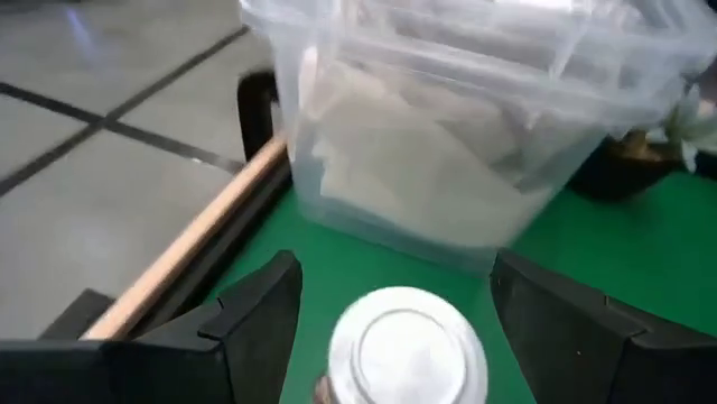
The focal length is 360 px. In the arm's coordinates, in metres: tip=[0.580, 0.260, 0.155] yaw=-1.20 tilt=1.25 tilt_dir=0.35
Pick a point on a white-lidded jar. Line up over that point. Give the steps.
White-lidded jar: at (406, 345)
Where the gripper would land: (391, 289)
Error right in the image ≈ 0.003 m
Error up in the image ≈ -0.017 m
Image right, in the arm's axes = (cos(yaw), sin(yaw)) = (cos(-1.20), sin(-1.20)) = (0.362, -0.932)
Image up, in the arm's axes = (-sin(yaw), cos(yaw)) = (0.932, 0.362)
Move = error right × image right + error up × image up = 0.003 × (0.362, -0.932) + (-0.017) × (0.932, 0.362) = (-0.015, -0.009) m
Target = tip + move = (0.580, 0.260) + (-0.015, -0.009) = (0.565, 0.251) m
Length of the move = √((-0.015)² + (-0.009)²) = 0.017 m
Lined up to begin with (within 0.02 m)? 0.017 < 0.02, so yes
